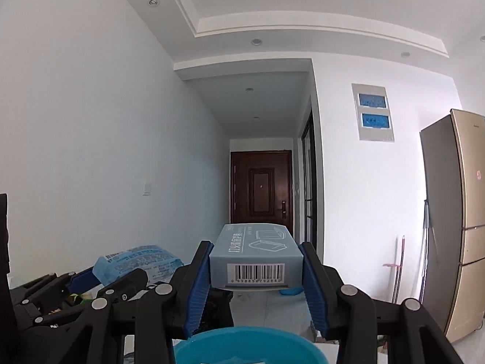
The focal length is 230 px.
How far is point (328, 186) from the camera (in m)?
1.576
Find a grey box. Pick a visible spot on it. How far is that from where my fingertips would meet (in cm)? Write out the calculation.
Where the fingertips would meet: at (254, 251), depth ≈ 12.9 cm
Grey box: at (256, 255), depth ≈ 10.2 cm
Ahead = object depth − fingertip depth = 10.2 − 12.9 = -2.7 cm
Right of the fingertips ≈ 0.0 cm
Down from the fingertips ≈ -0.5 cm
Straight-line distance = √(ahead² + right² + down²) = √((-2.7)² + 0.0² + (-0.5)²) = 2.7 cm
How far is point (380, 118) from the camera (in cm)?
154.9
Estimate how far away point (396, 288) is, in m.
1.323
